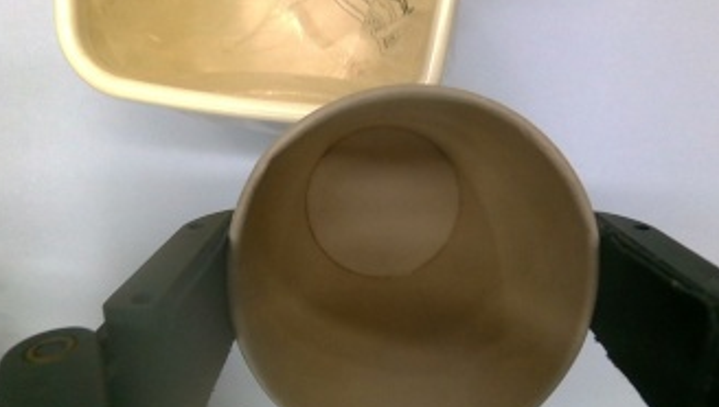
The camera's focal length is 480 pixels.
- Checking: how far is the round paper cup near column 408, row 276 from my camera right now?
A: 8.2 centimetres B: 17.8 centimetres
- B
- how far between the round paper cup near column 408, row 276 and the surface at column 492, row 289
A: 2.3 centimetres B: 8.3 centimetres C: 4.3 centimetres D: 1.2 centimetres
- C
- Guess how far the surface at column 152, row 226 is from the lens.
A: 7.4 centimetres B: 77.6 centimetres C: 35.4 centimetres D: 16.2 centimetres
- C
- Estimate how far the surface at column 452, row 311 lies from the surface at column 678, row 184 in the physical scene.
A: 29.7 centimetres B: 58.9 centimetres
- A
- Does the surface at column 678, row 184 lie farther from the camera than the surface at column 492, row 289?
A: Yes B: No
- A
